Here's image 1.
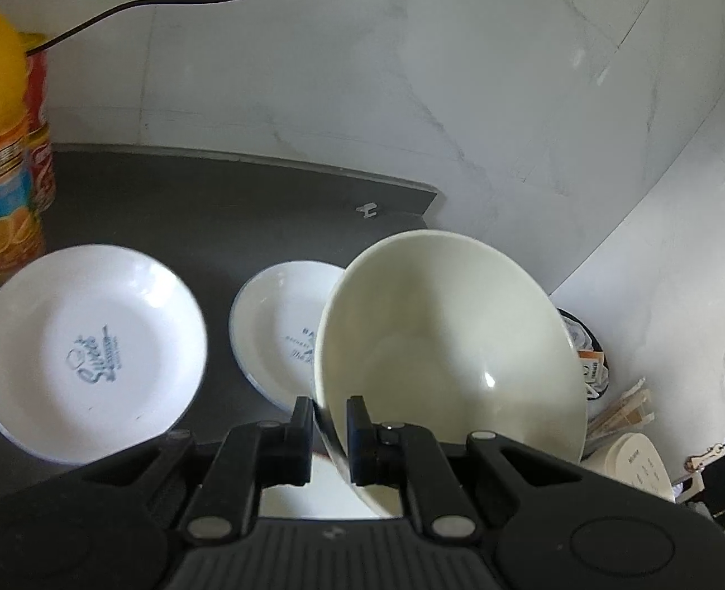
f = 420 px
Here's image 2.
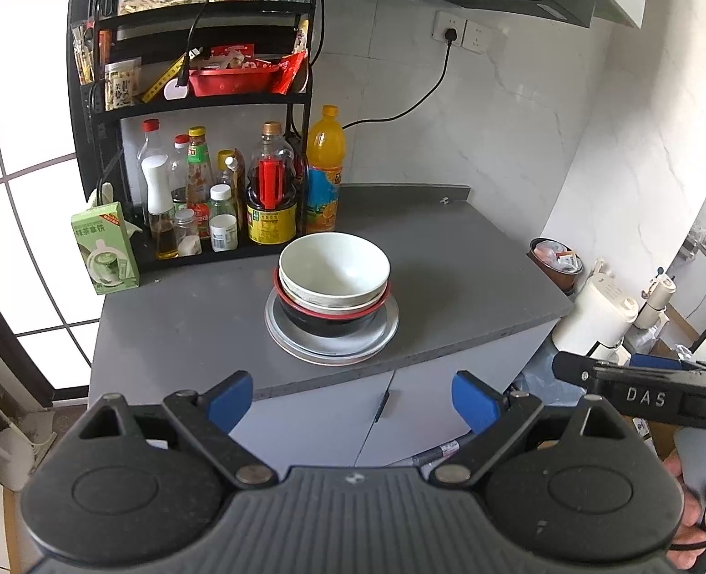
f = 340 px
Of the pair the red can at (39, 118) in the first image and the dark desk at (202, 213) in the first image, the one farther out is the dark desk.
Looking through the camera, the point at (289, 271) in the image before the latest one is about 42.1 cm away.
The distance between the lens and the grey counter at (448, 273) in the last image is 72.4 cm.
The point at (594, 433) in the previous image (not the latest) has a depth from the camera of 76.6 cm.
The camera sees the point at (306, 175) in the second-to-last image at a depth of 51.6 cm.
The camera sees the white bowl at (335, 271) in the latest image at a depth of 53.7 cm.
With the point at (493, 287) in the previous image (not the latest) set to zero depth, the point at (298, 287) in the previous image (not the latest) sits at 20.3 cm.
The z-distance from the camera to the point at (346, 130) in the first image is 49.4 cm.
